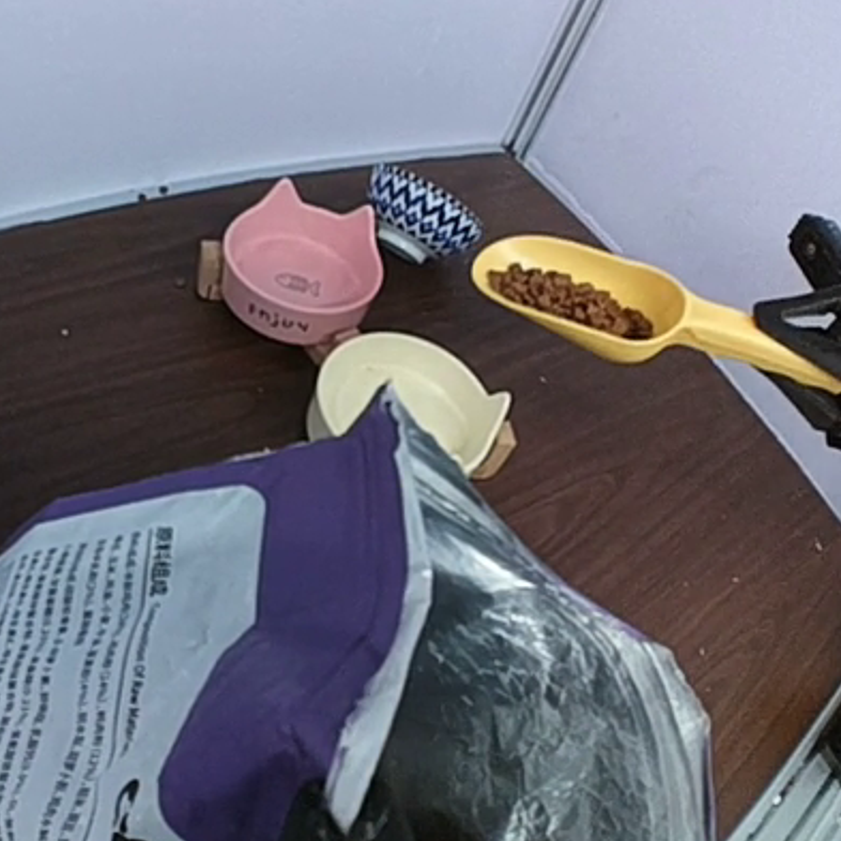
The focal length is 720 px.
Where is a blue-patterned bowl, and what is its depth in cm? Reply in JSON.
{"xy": [426, 225], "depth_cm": 59.2}
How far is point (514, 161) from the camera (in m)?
0.845
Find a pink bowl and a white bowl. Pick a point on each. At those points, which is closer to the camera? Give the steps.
Pink bowl: pixel (302, 264), depth ≈ 57.9 cm
White bowl: pixel (450, 403), depth ≈ 52.5 cm
Depths: 52.5 < 57.9
Closer to the camera: white bowl
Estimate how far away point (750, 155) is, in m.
0.652
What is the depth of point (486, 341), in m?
0.624
